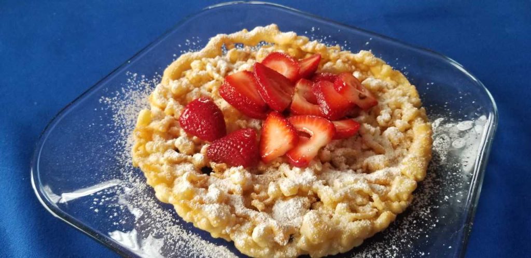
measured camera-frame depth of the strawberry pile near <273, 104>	46.9 cm
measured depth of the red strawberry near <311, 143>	44.7 cm
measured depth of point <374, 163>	45.2 cm
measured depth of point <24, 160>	54.0 cm
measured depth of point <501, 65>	60.1 cm
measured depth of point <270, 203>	43.6 cm
